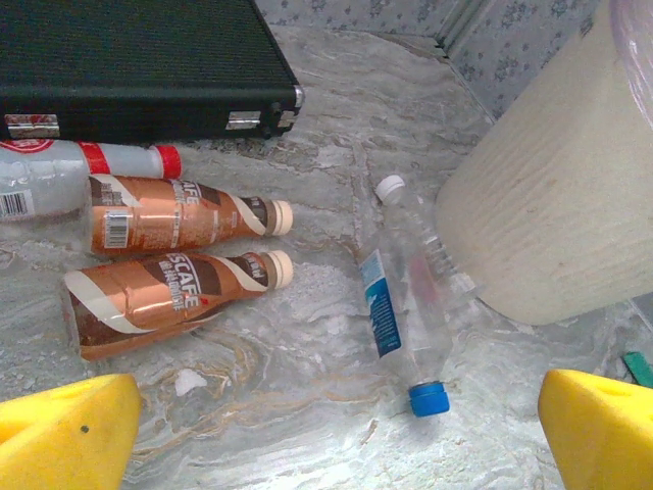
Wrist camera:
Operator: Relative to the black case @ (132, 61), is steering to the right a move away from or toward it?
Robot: away from
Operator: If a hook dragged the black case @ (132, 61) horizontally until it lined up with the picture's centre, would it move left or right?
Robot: right
